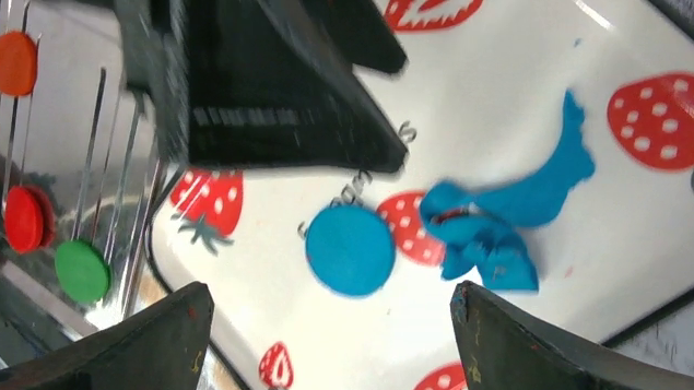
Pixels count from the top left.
If someone crossed the red disc near x=24, y=229 over to the gripper's opposite side, would it move right or left as seen by the camera?
Answer:
Right
Suppose I mirror this picture across its vertical axis. Would the metal tray near x=60, y=140 then appear on the right or left?
Answer:
Right
To push the red disc near x=24, y=229 out of the shot without it ever being centred, should the camera turn right or left?
Answer:
Right
